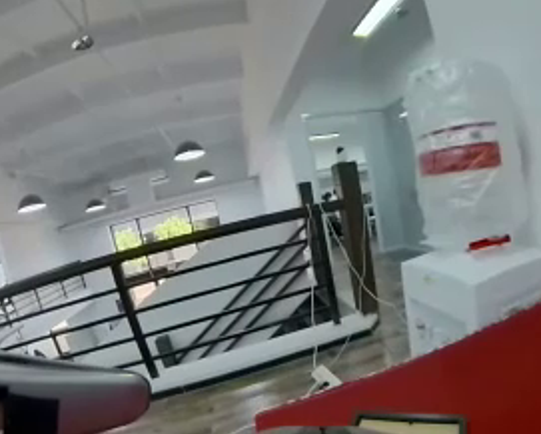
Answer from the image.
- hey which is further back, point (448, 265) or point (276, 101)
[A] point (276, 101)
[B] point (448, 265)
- A
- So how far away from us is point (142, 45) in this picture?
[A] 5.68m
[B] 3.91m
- B
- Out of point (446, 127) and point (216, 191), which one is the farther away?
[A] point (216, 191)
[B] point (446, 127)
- A
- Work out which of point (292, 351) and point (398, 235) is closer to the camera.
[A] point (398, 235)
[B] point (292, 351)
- B
